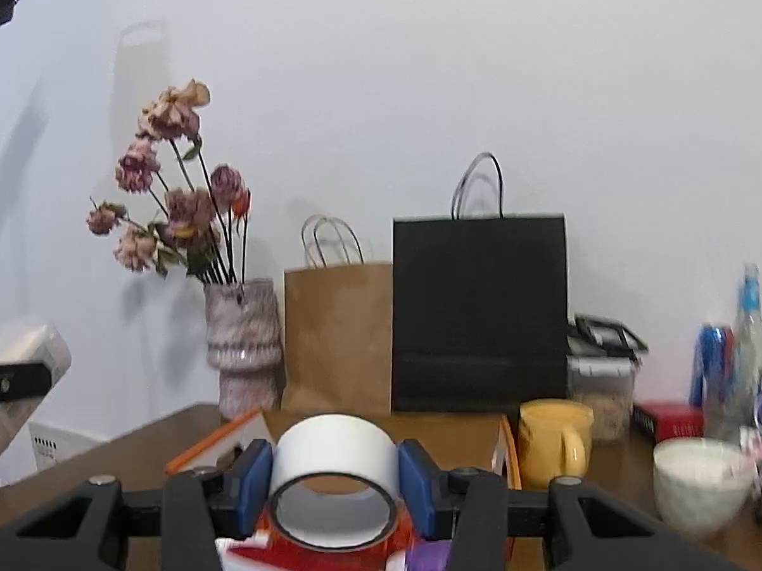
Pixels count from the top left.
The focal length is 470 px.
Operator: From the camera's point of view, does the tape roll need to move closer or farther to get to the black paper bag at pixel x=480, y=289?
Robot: farther
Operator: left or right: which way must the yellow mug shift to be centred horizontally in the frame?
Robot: left
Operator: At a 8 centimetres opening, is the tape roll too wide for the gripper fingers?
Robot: No
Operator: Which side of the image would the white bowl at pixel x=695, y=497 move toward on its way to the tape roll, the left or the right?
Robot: left
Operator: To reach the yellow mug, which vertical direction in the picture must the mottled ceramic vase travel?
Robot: down
